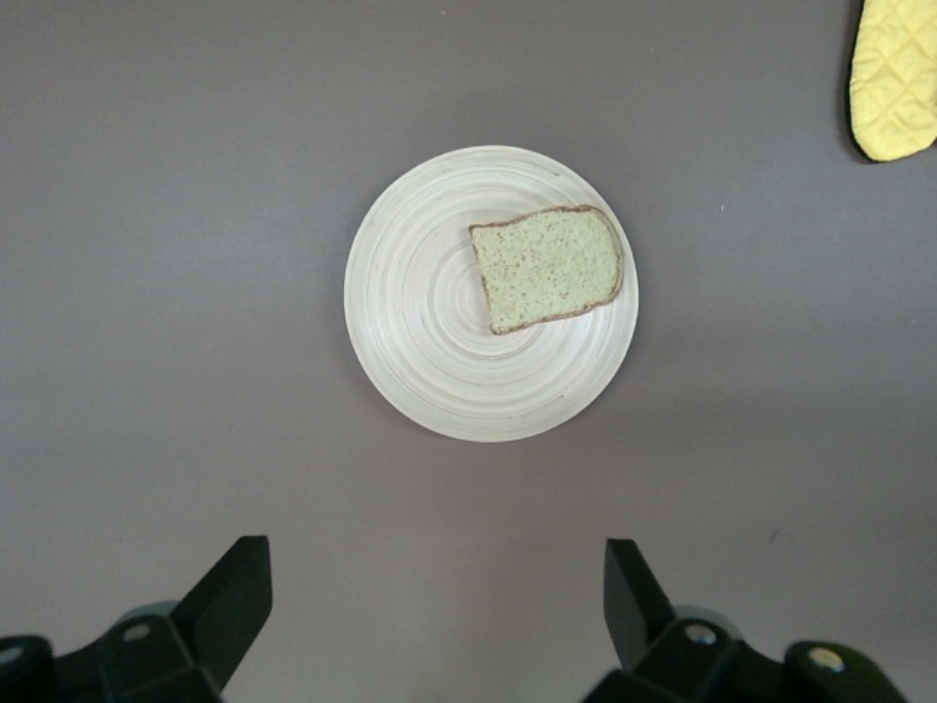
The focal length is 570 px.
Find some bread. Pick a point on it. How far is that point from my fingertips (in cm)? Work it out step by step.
Where the fingertips would meet: pixel (437, 572), depth ≈ 16.4 cm
Bread: pixel (546, 270), depth ≈ 57.7 cm
Ahead = object depth - fingertip depth = 57.7 - 16.4 = 41.3 cm
Right of the fingertips ≈ 8.5 cm
Down from the fingertips ≈ -15.1 cm
Straight-line distance = sqrt(ahead^2 + right^2 + down^2) = sqrt(41.3^2 + 8.5^2 + (-15.1)^2) = 44.8 cm
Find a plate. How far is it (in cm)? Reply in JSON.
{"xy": [441, 336], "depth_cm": 61.5}
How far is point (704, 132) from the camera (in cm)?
59.4
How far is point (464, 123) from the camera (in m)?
0.599
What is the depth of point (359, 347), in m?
0.595
